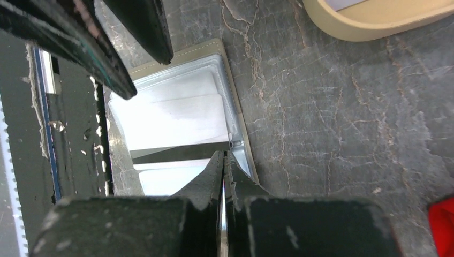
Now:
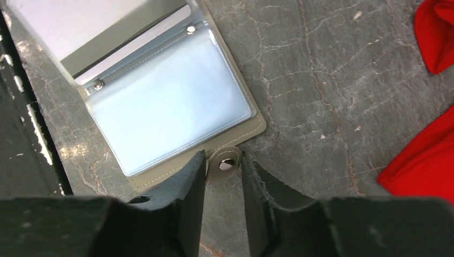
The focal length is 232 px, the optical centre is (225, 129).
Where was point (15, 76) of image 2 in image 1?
[102, 161]
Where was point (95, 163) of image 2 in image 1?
hidden
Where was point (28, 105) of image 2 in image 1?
[105, 181]
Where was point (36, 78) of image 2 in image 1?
[116, 166]
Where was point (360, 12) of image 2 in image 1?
[380, 189]
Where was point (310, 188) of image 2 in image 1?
out of view
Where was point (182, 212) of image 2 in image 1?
on the gripper
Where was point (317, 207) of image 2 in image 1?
on the gripper
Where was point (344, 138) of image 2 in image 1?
out of view
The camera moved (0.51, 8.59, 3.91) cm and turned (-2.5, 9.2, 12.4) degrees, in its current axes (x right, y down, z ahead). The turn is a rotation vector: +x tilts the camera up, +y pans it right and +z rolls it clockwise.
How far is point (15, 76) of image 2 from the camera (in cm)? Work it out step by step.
Match in image 1: (102, 161)
Lens distortion: small
With the camera's turn undone = (102, 161) rotated by (2.5, -9.2, -12.4) degrees = (61, 186)
Shift in y = 186 − 76 = 110 px
Pixels from centre = 186 − 129 = 57 px
Depth = (focal length × move down − pixels from centre × move ahead) ÷ shift = (232 × 8.59 − 57 × 3.91) ÷ 110 = (1992.88 − 222.87) ÷ 110 = 1770.01 ÷ 110 = 16.1 cm
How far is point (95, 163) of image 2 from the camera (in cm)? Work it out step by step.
Match in image 1: hidden, so can't triangulate
Depth ≈ 17.3 cm
